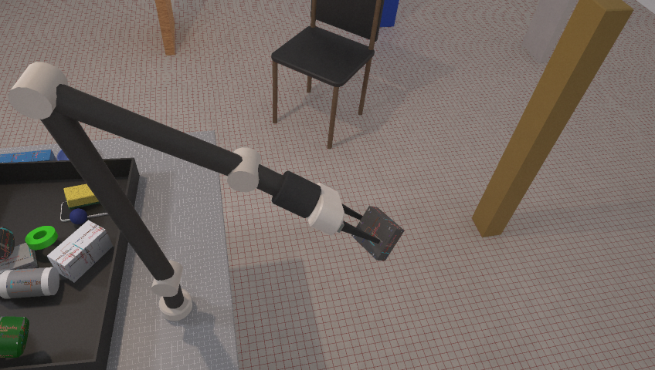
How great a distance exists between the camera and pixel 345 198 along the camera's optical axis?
96.83 inches

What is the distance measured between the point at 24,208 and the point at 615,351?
227.2cm

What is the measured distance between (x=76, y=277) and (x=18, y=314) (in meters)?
0.140

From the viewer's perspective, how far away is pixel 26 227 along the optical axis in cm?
125.8

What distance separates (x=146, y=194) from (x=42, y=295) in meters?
0.379

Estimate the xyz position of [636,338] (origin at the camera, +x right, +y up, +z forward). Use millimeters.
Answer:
(1342, -670, 2047)

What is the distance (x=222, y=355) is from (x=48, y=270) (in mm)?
460

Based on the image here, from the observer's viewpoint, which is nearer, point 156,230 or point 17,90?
point 17,90

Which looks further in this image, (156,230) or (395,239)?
(156,230)

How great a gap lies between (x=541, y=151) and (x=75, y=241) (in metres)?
1.714

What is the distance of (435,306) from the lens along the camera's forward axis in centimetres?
207.5

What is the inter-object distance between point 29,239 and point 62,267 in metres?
0.135

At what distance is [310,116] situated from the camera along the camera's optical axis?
288.6 centimetres

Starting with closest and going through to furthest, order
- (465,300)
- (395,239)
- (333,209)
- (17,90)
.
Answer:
(17,90)
(333,209)
(395,239)
(465,300)

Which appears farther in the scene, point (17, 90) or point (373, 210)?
point (373, 210)

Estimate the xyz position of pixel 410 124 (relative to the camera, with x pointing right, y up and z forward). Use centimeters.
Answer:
(51.4, 37.6, 291.5)

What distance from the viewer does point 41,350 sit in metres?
1.043

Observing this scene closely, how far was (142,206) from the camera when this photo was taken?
1.341 metres

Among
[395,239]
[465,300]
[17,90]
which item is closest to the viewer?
[17,90]

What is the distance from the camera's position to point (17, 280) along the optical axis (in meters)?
1.082

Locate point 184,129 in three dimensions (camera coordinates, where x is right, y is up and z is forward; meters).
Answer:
(-0.828, 0.324, 2.719)

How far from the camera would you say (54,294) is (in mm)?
1122

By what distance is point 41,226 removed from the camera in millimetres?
1264
